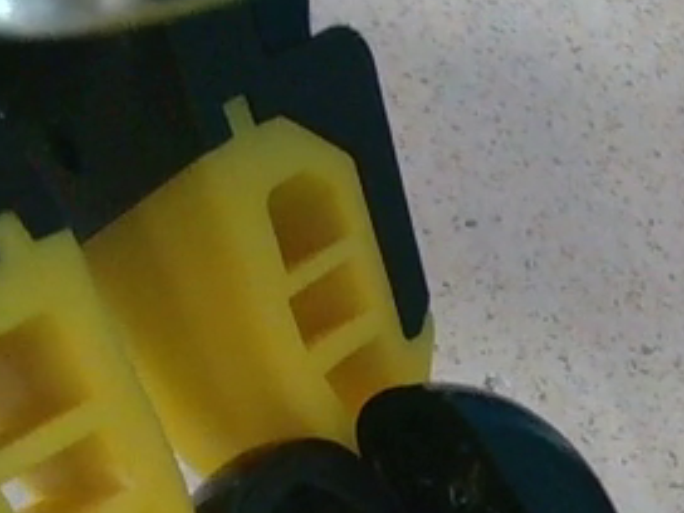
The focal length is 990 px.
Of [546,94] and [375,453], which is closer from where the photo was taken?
[375,453]

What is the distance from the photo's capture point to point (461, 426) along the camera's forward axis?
0.102 meters

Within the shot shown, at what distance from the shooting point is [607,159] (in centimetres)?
41.6

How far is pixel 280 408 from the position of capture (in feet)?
0.370

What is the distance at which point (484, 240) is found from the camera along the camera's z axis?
37.6 centimetres

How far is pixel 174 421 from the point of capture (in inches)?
5.04

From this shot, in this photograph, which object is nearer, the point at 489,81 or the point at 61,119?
the point at 61,119

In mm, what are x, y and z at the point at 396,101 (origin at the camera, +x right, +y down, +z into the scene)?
(22, -60, 393)

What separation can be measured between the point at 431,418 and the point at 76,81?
52 millimetres

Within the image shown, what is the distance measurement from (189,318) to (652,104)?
369mm

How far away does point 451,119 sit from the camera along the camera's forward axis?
0.398 metres

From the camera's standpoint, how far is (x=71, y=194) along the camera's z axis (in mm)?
122

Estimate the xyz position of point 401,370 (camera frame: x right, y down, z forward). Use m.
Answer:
(0.007, 0.014, 0.123)

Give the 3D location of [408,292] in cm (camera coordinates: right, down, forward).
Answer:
(0.8, 0.5, 12.3)

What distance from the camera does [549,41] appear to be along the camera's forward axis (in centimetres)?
43.5

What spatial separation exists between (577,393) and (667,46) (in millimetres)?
193

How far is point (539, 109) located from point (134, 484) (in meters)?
0.345

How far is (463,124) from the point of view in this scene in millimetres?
399

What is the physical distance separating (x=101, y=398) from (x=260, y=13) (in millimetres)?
42

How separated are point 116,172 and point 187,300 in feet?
0.052

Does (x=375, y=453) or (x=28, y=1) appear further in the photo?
(x=375, y=453)

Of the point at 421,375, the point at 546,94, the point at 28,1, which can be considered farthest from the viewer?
the point at 546,94

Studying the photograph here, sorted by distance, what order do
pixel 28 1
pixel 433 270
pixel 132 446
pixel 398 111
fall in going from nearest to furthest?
pixel 28 1 → pixel 132 446 → pixel 433 270 → pixel 398 111
